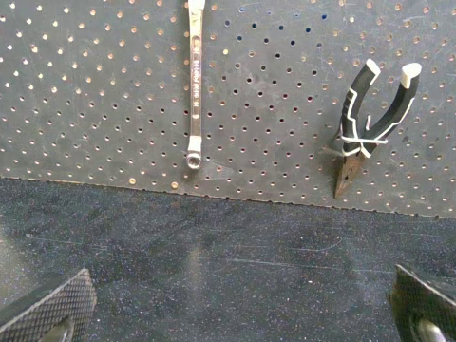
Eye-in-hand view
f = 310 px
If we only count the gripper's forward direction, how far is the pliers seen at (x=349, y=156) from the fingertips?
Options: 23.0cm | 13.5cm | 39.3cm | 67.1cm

23.0cm

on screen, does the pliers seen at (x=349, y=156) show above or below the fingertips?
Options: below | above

above

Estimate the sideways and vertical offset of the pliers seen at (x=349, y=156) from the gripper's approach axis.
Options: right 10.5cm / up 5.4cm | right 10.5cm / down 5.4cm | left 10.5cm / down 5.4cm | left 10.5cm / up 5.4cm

right 10.5cm / down 5.4cm

